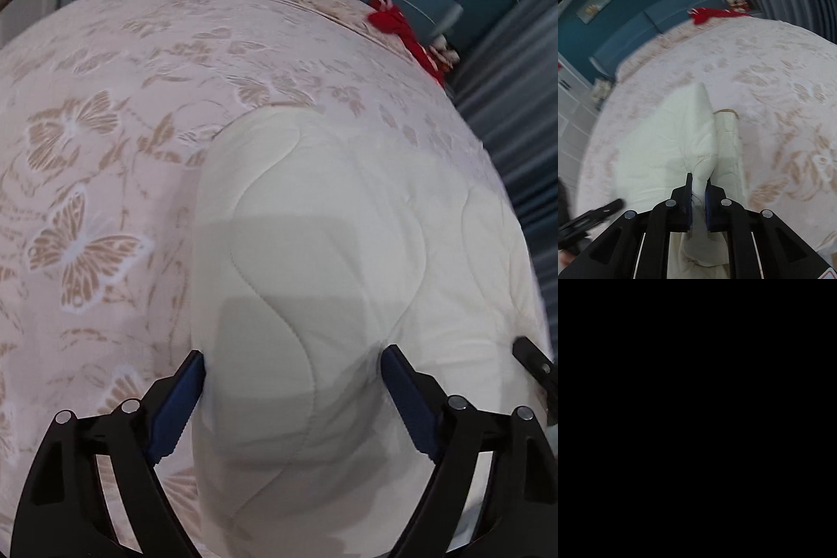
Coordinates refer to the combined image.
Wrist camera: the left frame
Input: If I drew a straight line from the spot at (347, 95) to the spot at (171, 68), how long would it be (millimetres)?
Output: 318 mm
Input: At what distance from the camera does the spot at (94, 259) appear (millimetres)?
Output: 167 mm
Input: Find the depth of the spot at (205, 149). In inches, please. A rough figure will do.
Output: 9 in
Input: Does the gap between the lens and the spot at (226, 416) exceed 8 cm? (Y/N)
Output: Y
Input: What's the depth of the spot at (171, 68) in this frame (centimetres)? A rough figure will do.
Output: 26 cm
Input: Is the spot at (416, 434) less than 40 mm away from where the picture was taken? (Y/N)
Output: N
